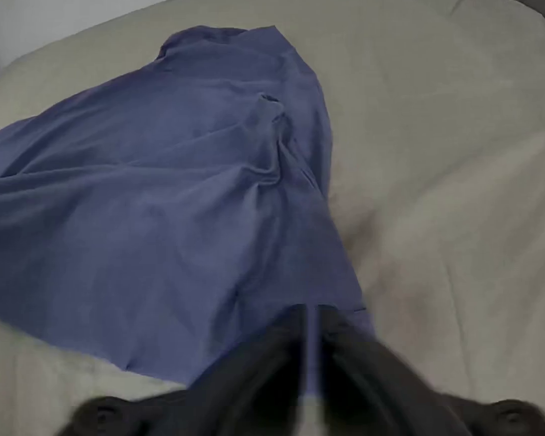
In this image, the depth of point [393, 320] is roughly 6.0 in.
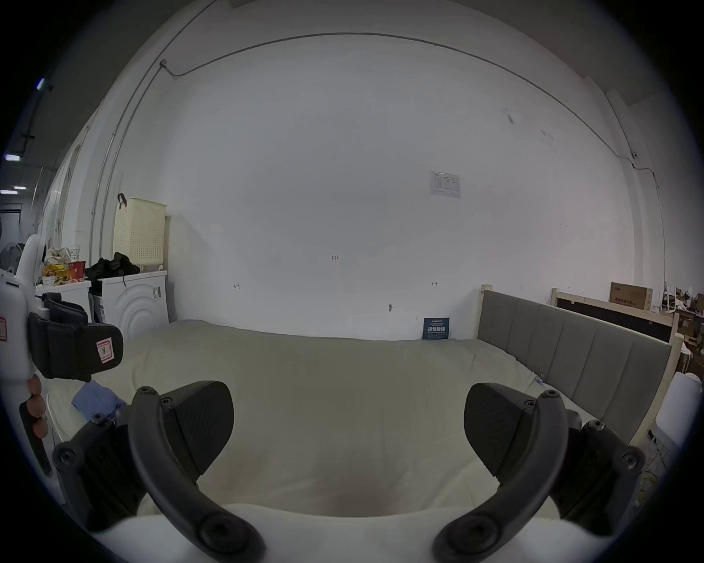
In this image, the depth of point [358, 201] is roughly 46.5 in.
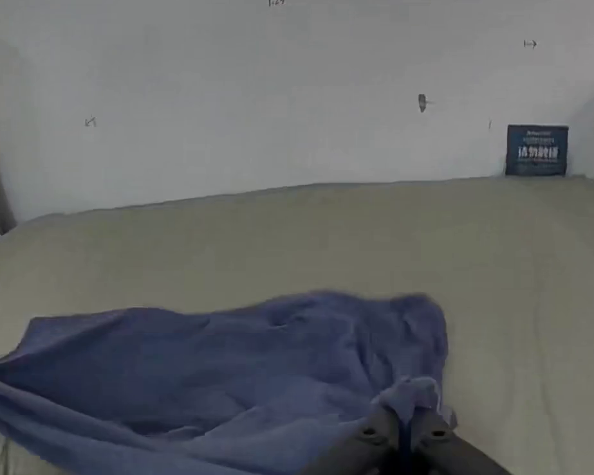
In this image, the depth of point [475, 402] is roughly 11.4 in.
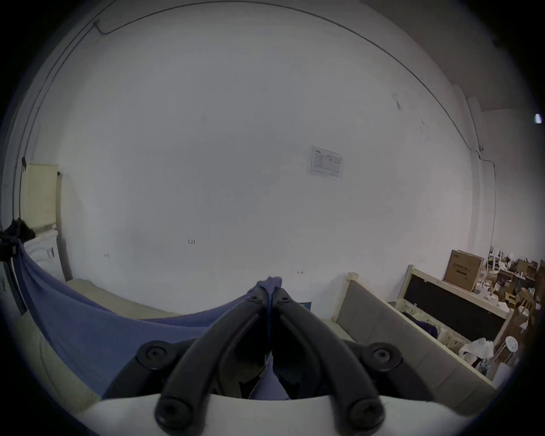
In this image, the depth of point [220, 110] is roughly 28.2 in.
